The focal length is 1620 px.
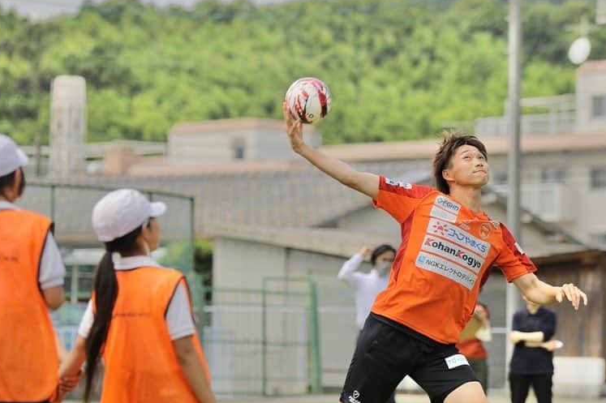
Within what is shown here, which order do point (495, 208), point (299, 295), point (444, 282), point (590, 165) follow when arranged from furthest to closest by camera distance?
point (590, 165)
point (495, 208)
point (299, 295)
point (444, 282)

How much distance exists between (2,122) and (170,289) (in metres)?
71.7

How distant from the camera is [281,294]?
115ft

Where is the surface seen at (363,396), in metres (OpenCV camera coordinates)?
(0.34, 1.11, 9.27)

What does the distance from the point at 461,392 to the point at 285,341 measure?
83.0ft

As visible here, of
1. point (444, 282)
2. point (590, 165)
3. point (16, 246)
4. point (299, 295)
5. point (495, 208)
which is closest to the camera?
point (16, 246)

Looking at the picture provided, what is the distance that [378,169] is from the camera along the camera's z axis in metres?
59.9

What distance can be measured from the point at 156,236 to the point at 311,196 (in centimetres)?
4370

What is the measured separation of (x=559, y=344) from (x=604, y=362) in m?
17.8

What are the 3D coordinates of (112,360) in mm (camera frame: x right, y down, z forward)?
(-874, 729, 7461)

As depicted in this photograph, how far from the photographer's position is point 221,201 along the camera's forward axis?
5566 centimetres

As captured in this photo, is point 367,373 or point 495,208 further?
point 495,208

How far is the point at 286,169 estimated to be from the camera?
201 ft

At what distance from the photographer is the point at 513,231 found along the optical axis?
111 feet

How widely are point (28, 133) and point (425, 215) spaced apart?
7077cm

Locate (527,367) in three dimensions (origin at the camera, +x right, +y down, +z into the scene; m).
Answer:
(2.37, 1.76, 17.09)

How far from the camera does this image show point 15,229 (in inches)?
286

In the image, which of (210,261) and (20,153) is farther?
(210,261)

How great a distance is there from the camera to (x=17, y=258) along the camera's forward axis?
7236mm

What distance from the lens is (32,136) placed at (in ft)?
259

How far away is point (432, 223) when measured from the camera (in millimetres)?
9167

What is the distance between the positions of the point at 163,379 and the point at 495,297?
3072 cm

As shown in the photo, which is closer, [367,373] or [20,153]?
[20,153]
